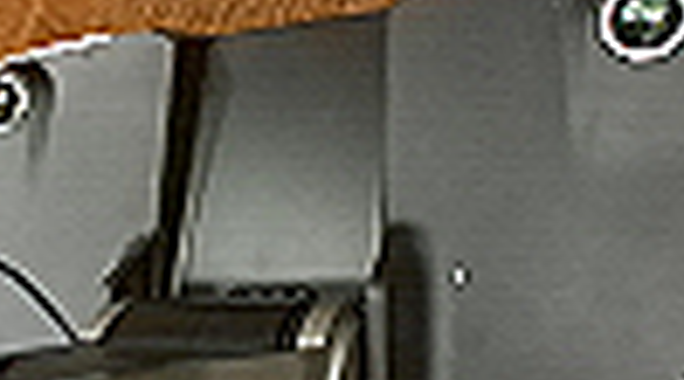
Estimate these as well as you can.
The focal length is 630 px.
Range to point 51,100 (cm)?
It's 57.9cm away.
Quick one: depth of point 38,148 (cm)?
Roughly 57.1cm.
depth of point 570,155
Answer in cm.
Close to 40.7cm.
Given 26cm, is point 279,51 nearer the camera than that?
no
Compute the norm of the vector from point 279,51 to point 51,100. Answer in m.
About 0.217m, straight-line.
